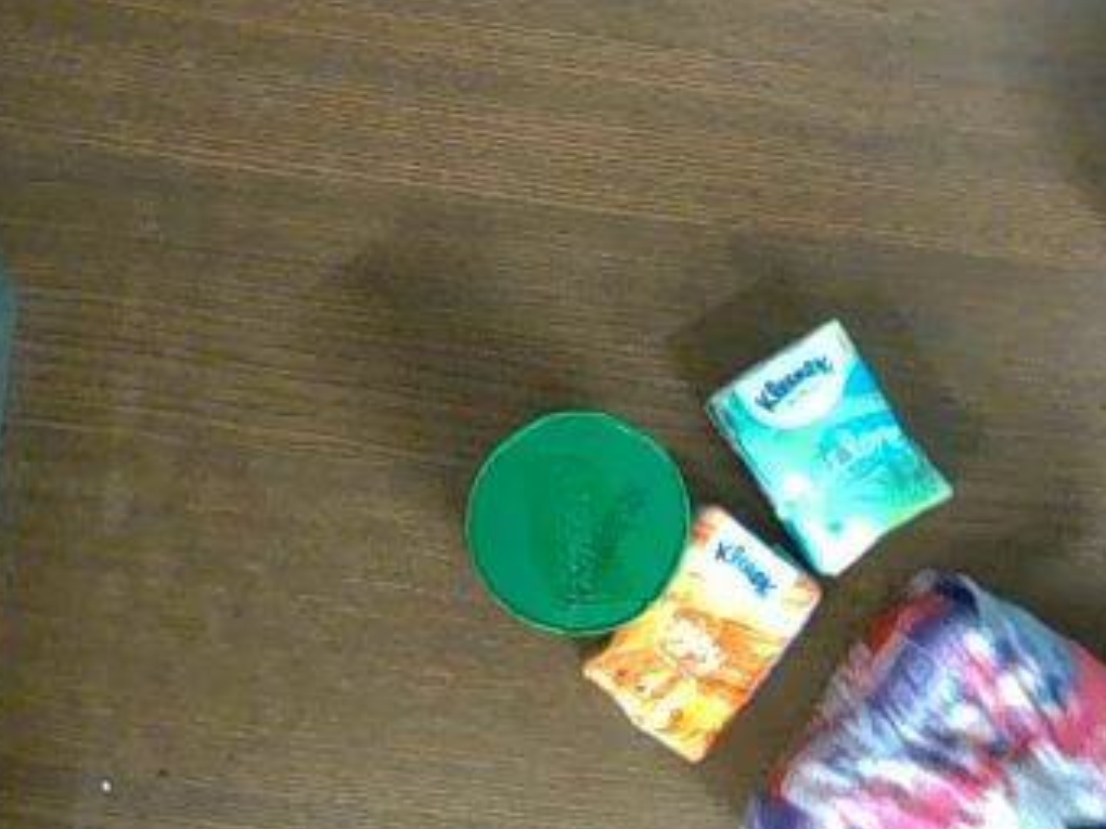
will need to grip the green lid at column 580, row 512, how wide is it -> 6.4 cm wide.
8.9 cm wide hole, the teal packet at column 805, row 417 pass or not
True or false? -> True.
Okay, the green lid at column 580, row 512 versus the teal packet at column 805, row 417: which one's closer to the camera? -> Going with the green lid.
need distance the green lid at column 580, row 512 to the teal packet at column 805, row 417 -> approx 10.1 cm
